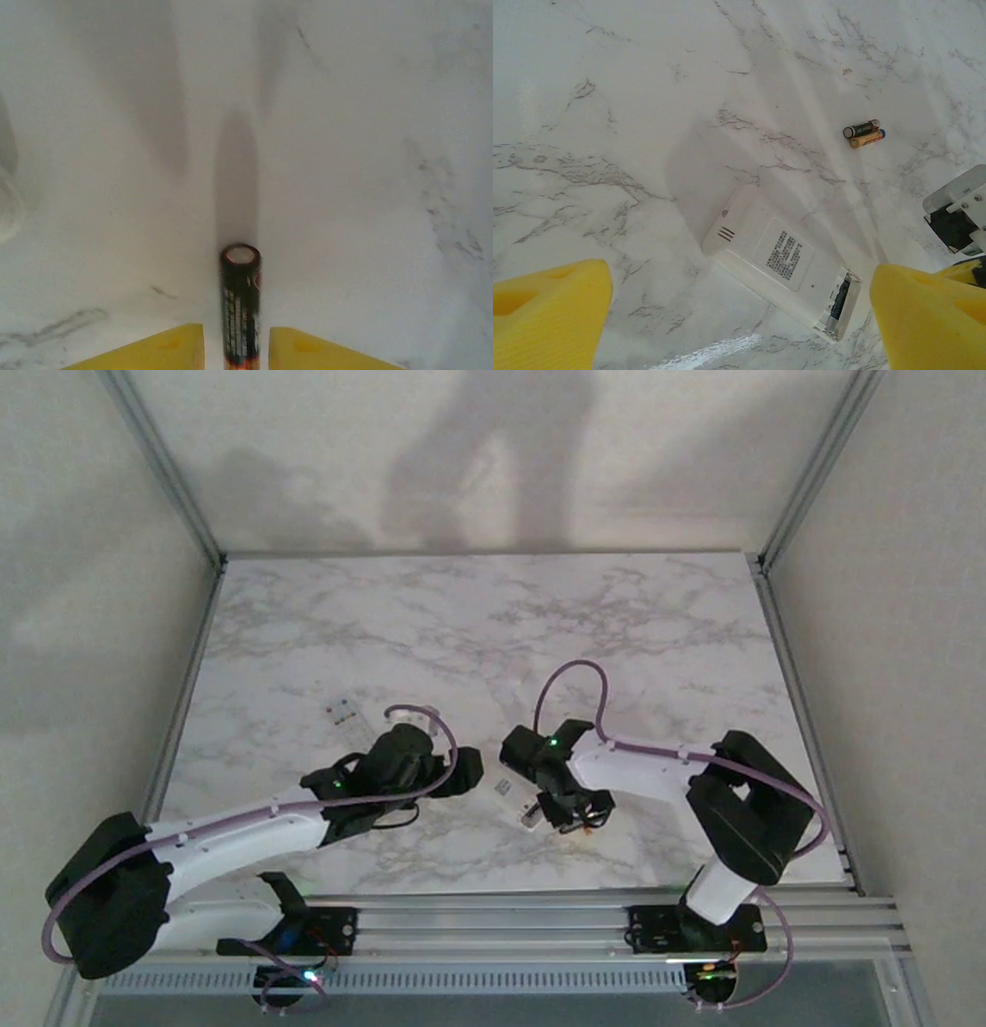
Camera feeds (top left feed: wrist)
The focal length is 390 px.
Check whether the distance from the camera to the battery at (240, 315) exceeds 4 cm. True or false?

True

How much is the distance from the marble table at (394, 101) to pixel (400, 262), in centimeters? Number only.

5.0

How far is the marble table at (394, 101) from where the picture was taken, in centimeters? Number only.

9.2

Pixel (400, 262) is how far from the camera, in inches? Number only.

4.6

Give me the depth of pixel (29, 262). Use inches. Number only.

3.4

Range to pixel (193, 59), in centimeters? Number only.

7.7

